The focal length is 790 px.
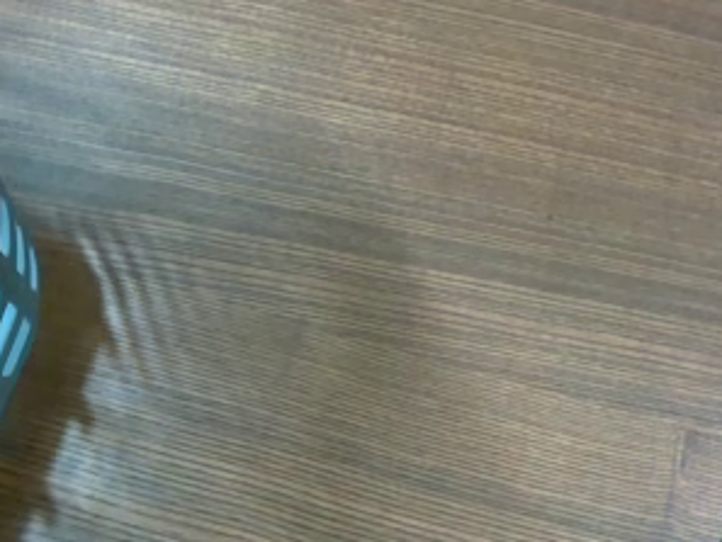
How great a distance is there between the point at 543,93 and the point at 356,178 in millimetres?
97

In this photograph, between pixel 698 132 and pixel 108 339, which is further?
pixel 698 132

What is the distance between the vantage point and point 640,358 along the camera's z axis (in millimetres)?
336

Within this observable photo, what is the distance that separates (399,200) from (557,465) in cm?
12.8

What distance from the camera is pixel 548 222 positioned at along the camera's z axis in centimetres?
34.8

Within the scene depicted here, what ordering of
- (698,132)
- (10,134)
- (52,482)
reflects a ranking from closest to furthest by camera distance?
1. (52,482)
2. (10,134)
3. (698,132)

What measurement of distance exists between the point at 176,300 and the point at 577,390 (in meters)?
0.17

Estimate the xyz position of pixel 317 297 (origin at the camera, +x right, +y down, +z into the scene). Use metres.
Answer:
(-0.019, 0.011, 0.330)

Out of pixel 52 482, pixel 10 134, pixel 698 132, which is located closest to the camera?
pixel 52 482

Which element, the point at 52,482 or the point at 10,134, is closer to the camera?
the point at 52,482

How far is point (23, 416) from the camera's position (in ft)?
1.01

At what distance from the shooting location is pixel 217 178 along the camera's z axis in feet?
1.11

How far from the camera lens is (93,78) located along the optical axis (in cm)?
34.7

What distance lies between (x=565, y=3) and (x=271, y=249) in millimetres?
184

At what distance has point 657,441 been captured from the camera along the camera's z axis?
0.33 m

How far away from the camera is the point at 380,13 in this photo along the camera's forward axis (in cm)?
36.8

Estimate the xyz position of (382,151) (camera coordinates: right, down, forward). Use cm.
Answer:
(0.9, -5.2, 35.0)

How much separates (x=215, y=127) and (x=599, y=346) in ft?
0.62

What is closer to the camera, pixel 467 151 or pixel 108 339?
pixel 108 339

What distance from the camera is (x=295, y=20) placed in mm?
363

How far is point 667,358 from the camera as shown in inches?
13.26

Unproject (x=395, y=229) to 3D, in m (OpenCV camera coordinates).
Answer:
(0.014, -0.018, 0.341)

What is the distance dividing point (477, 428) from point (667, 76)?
18.9 cm
